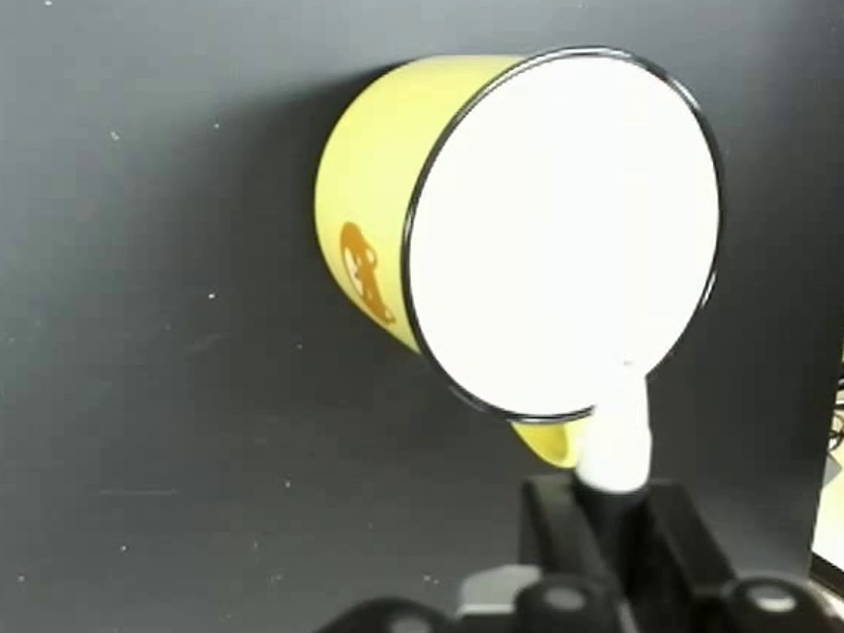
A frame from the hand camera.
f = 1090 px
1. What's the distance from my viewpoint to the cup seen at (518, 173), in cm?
Somewhere near 26.5 cm.
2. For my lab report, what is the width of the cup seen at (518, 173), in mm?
Something like 112 mm.
